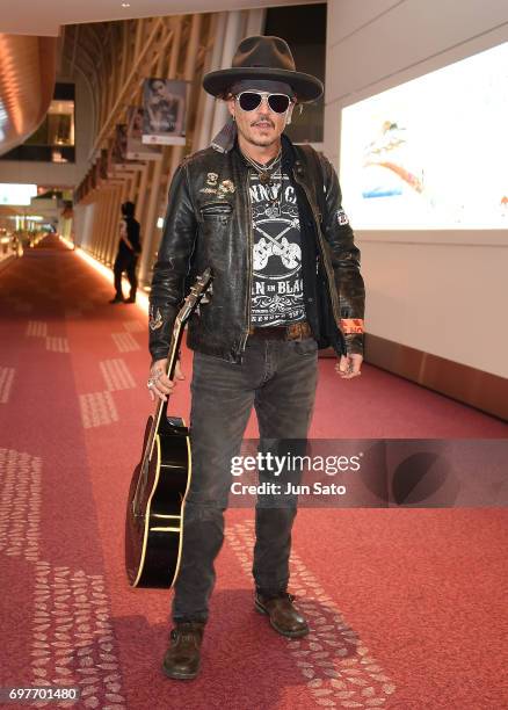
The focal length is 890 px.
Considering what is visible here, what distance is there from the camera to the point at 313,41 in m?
14.1

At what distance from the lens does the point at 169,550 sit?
7.84 ft

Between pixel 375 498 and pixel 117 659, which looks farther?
pixel 375 498

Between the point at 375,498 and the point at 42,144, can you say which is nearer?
the point at 375,498

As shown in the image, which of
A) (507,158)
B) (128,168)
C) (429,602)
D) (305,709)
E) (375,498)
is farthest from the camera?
(128,168)

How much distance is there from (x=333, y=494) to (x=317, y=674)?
79.5 inches

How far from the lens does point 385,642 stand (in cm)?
281

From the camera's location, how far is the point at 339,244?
271 cm

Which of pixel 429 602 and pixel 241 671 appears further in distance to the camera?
pixel 429 602

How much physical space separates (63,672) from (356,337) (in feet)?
4.25

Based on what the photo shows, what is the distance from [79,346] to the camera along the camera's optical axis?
9.79m

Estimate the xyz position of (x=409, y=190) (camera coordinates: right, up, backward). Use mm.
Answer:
(1397, 1470, -7949)

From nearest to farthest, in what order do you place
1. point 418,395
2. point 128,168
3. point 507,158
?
point 507,158
point 418,395
point 128,168

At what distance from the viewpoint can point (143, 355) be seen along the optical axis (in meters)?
9.27

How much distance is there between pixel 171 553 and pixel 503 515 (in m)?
2.36

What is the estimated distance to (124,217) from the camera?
14633mm

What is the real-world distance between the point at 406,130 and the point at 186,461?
6.24 m

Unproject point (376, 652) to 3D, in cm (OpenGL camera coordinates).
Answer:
(38, -92, -273)

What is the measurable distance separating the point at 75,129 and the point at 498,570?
196ft

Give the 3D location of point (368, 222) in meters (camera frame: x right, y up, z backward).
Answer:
(1.17, 1.36, -9.12)

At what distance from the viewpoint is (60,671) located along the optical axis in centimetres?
254

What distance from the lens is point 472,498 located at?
452cm

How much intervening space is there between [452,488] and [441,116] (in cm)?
377
